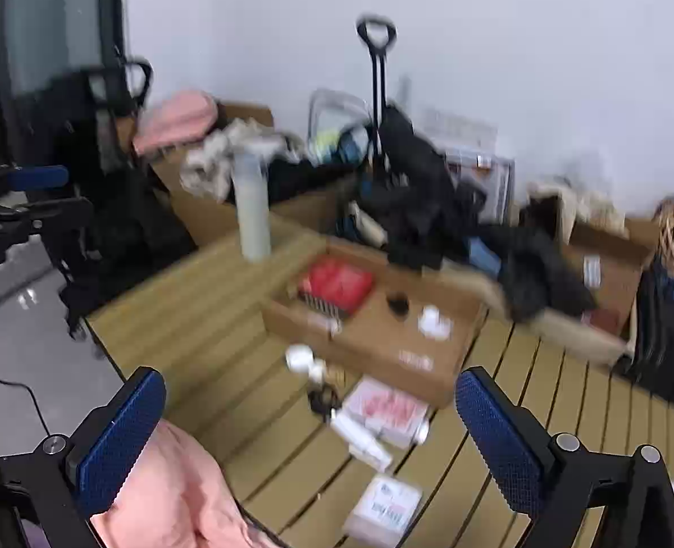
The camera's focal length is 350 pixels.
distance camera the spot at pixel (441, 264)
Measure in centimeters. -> Close to 72.8 cm.
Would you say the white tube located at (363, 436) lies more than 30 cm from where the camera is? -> Yes
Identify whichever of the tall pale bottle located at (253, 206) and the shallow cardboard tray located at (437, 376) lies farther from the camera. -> That would be the tall pale bottle.
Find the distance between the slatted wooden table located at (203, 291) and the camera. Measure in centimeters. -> Depth: 64.4 cm.
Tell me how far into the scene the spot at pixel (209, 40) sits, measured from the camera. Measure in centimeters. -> 138.9 cm.
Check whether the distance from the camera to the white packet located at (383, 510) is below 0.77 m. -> Yes
